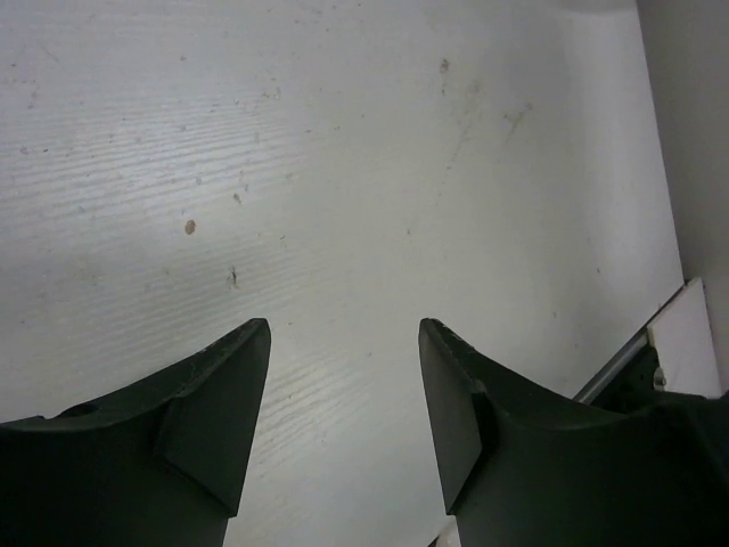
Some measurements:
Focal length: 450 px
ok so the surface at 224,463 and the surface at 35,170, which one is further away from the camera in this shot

the surface at 35,170

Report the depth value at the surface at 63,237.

15.3 centimetres

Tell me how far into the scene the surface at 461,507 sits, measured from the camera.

9.3 centimetres

